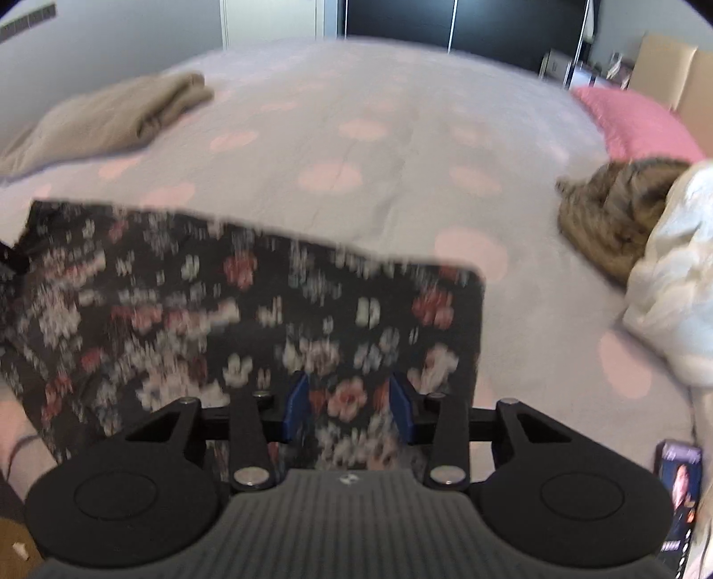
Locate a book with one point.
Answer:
(678, 486)

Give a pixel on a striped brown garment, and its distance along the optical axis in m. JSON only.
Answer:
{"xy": [620, 214], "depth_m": 0.286}

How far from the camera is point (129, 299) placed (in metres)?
0.219

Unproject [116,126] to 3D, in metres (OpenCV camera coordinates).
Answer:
(-0.381, -0.285, 0.388)

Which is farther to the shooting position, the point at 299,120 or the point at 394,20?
the point at 394,20

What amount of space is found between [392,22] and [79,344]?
2.537 metres

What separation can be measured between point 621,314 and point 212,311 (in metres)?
0.369

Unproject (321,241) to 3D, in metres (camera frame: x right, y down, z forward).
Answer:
(-0.024, -0.048, 0.263)

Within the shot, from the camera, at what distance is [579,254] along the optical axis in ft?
0.989

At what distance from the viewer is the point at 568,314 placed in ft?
0.826

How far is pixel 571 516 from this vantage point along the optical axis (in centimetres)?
4.0

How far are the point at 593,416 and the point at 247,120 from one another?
586 mm

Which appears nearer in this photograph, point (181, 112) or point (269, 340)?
point (269, 340)

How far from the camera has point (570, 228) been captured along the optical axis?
308 mm

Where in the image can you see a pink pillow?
(642,125)

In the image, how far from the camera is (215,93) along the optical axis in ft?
1.906

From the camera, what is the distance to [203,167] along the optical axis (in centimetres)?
37.1

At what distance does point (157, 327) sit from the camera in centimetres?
20.6

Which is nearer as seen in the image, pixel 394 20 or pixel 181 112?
pixel 181 112

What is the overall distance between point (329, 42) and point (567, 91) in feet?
3.316
